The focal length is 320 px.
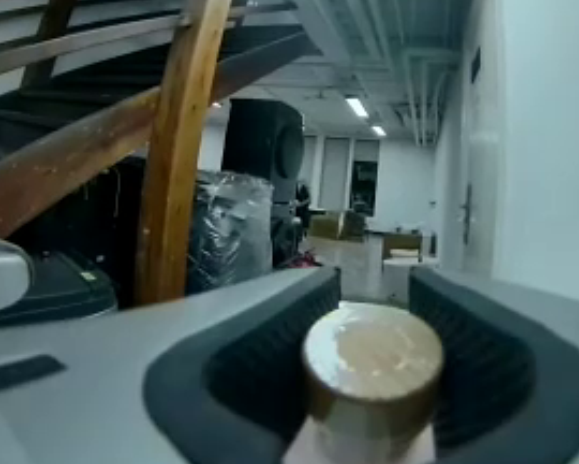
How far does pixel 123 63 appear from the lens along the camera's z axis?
192.7cm

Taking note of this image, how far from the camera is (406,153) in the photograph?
385.3 centimetres

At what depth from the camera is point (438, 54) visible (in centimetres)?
201.3

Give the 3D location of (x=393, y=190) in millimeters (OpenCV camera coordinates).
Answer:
(1287, -481, 3927)

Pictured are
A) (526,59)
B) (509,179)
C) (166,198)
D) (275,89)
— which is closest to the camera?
(526,59)

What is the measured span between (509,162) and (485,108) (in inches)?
19.24

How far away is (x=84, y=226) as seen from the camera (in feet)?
5.17

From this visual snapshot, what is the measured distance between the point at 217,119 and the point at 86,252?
3.20 meters

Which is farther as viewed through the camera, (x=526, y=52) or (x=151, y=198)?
(x=151, y=198)

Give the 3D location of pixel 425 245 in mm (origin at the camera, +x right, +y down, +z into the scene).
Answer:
(1809, 264, 4257)

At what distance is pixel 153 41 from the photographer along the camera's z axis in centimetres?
247.3

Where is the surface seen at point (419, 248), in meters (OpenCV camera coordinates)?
(1.728, 0.288, 4.296)

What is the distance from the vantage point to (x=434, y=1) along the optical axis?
155.6cm

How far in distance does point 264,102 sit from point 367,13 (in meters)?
1.05

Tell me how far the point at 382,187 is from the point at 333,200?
645 millimetres

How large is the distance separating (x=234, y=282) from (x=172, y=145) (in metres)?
0.84

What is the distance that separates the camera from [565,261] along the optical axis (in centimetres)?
43.0

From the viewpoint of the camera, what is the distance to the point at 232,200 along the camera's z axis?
1.70 m

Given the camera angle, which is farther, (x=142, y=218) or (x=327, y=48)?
(x=327, y=48)

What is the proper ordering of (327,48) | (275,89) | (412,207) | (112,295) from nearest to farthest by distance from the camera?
(112,295) < (327,48) < (275,89) < (412,207)

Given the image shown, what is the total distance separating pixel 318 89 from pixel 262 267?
7.039ft

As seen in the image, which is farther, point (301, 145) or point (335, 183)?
point (335, 183)

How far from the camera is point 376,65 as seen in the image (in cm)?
265.0
